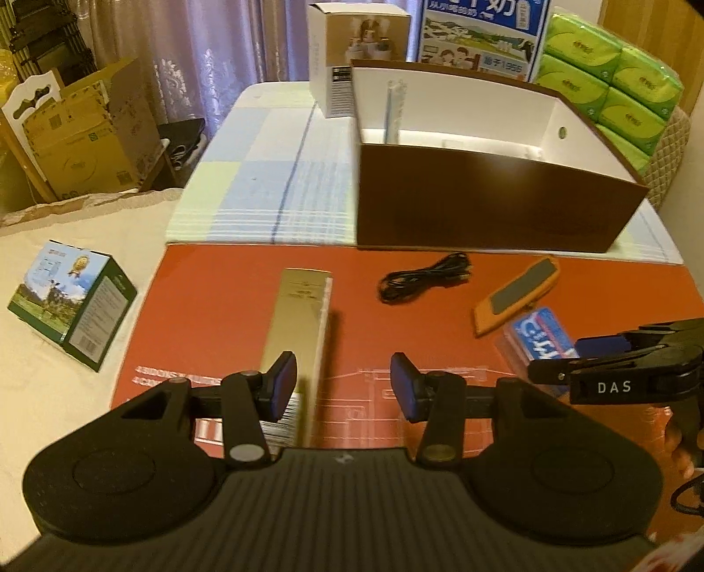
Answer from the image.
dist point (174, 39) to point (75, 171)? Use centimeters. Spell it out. Seventy-eight centimetres
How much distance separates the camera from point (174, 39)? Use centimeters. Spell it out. One hundred three centimetres
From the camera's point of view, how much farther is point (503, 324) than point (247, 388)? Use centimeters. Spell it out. Nineteen centimetres
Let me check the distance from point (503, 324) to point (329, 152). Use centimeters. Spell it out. Thirty-one centimetres
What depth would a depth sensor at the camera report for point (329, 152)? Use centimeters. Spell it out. Forty-two centimetres
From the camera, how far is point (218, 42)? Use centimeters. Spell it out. One hundred nine centimetres
